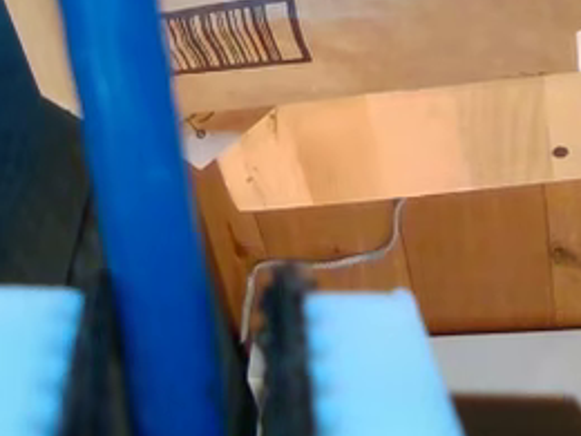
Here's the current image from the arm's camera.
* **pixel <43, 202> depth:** 1.153 m
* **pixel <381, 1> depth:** 0.536 m
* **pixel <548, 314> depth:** 1.924 m
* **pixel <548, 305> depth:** 1.914 m
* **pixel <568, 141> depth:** 0.649 m
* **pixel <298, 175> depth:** 0.641 m
